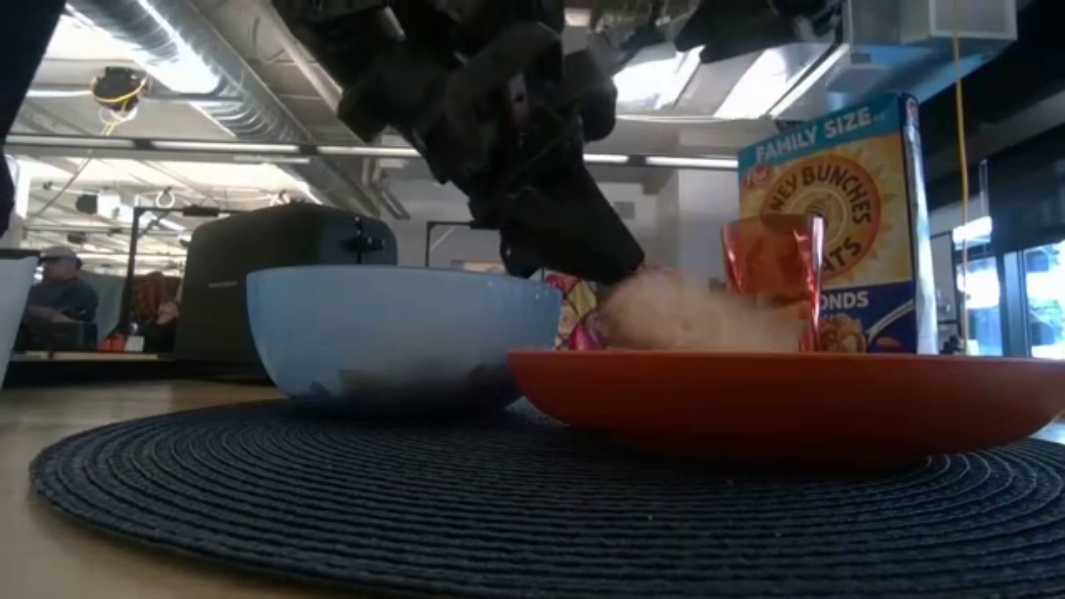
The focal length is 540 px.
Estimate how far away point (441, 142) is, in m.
0.307
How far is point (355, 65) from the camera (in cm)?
35.1
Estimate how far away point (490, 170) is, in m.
0.298
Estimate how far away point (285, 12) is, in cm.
33.1
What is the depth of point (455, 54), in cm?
35.1
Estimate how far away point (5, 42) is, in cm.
37.6
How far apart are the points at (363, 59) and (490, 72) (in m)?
0.165
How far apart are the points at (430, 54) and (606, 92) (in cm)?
10.9
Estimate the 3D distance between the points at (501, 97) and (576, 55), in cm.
9.4
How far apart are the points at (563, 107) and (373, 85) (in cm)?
11.8
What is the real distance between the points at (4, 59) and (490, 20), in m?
0.348
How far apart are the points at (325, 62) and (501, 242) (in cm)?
16.0
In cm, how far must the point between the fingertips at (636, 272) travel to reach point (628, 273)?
1.1
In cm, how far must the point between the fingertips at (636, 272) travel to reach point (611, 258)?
2.0
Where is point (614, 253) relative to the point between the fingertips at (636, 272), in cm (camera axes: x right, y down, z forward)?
-1.3, -0.8, -1.3
